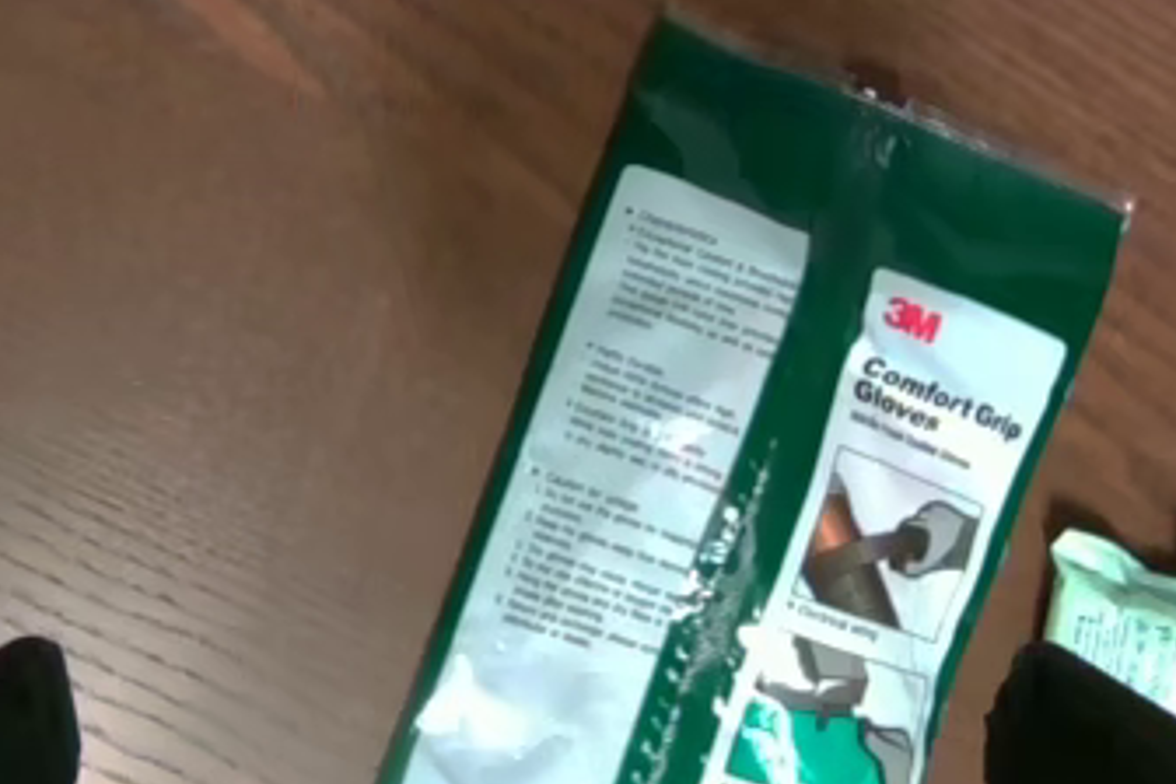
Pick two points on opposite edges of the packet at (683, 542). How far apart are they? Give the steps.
Physical size ≈ 13.0 cm
Opposite edges: (493, 473), (960, 643)
Apparent size = √((960 − 493)² + (643 − 473)²) = 497 px
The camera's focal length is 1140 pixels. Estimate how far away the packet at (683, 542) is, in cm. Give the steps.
Distance = focal length × physical size / apparent size = 1140 × 13.0 / 497 = 29.8 cm
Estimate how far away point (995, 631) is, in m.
0.307
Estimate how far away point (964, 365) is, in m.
0.294
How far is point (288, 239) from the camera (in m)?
0.283
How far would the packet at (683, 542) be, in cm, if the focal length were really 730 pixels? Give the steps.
Distance = focal length × physical size / apparent size = 730 × 13.0 / 497 = 19.1 cm
